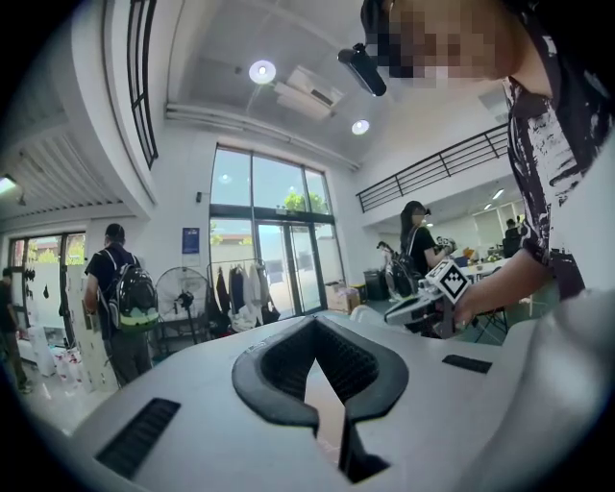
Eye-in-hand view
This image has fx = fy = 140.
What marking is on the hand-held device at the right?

A black and white square marker pattern

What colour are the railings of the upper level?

Black

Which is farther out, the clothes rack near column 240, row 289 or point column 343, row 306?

point column 343, row 306

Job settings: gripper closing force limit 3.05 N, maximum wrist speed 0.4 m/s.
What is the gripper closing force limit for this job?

3.05 N

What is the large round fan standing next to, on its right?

It is standing next to a rack of hanging clothes.

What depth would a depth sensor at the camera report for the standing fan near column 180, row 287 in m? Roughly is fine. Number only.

1.4

